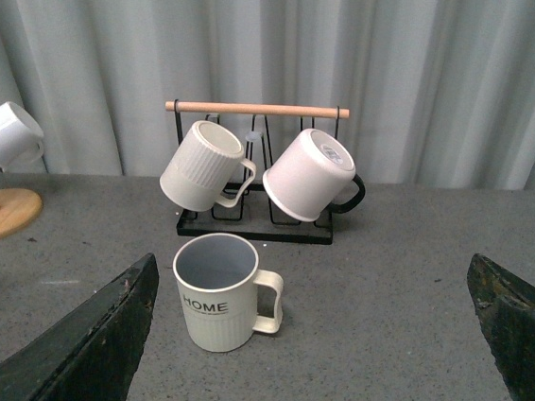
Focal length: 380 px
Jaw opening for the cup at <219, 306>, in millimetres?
Around 99 mm

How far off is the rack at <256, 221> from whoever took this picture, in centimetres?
Around 57.9 cm

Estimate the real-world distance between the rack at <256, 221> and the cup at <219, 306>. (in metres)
Around 0.239 m

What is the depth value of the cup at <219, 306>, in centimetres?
Around 34.7 cm

